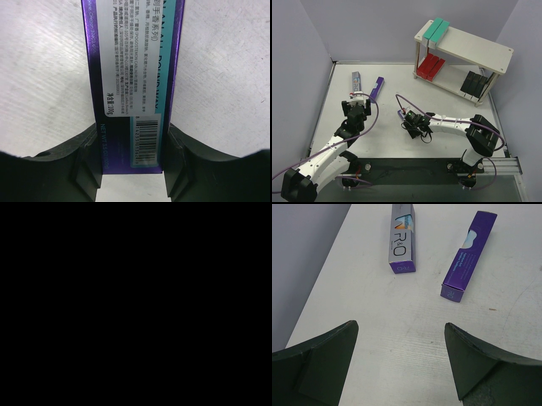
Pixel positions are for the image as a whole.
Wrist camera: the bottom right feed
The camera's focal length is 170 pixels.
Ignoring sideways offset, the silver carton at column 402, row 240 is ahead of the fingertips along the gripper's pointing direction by 0.24m.
